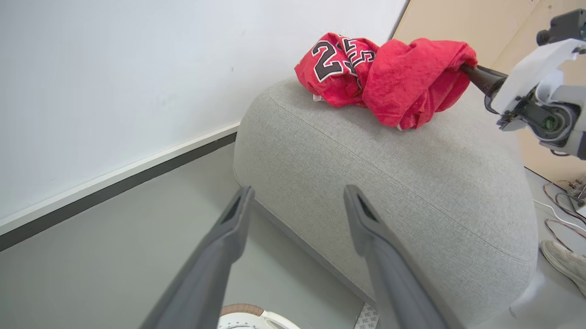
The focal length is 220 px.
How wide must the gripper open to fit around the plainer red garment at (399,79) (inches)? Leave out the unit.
5.0
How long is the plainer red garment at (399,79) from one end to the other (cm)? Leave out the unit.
27.3
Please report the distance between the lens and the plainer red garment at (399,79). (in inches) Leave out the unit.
12.5
